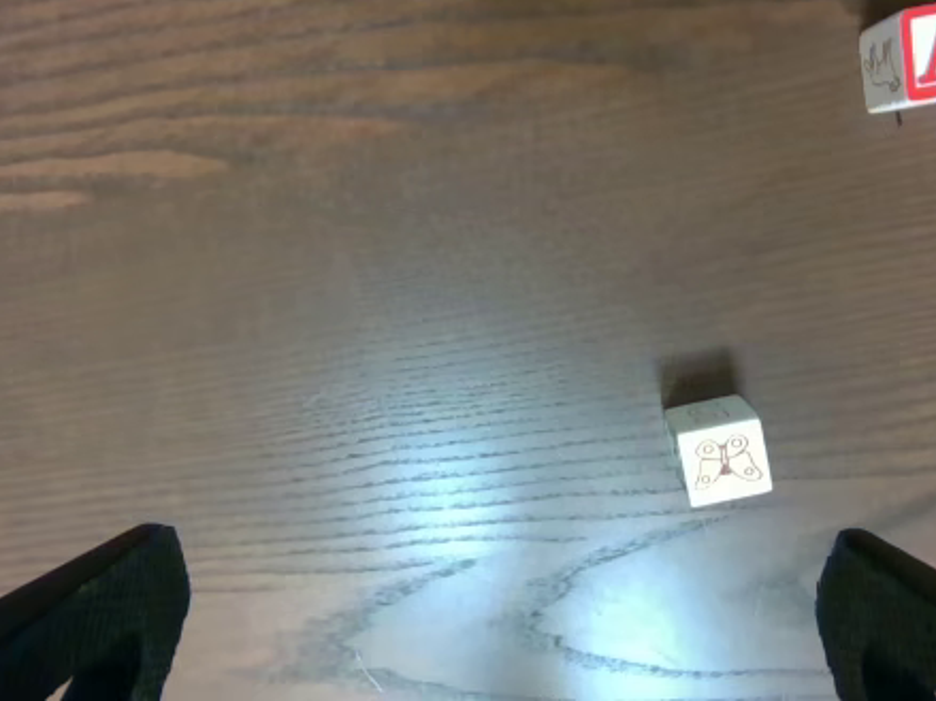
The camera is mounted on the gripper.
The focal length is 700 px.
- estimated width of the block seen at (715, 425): 0.030 m
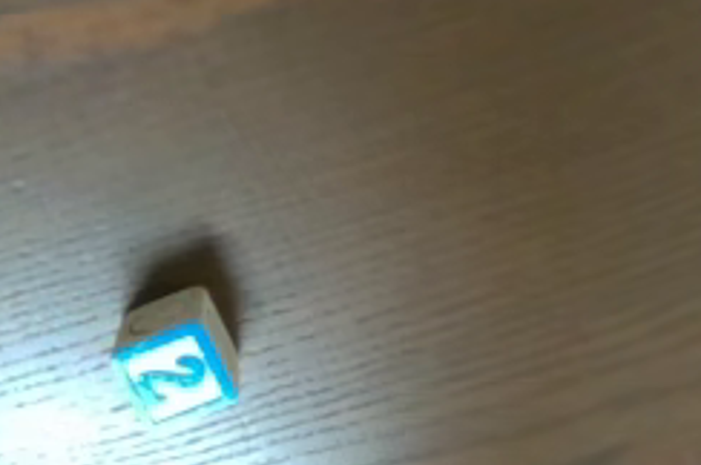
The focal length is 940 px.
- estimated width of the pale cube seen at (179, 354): 0.033 m
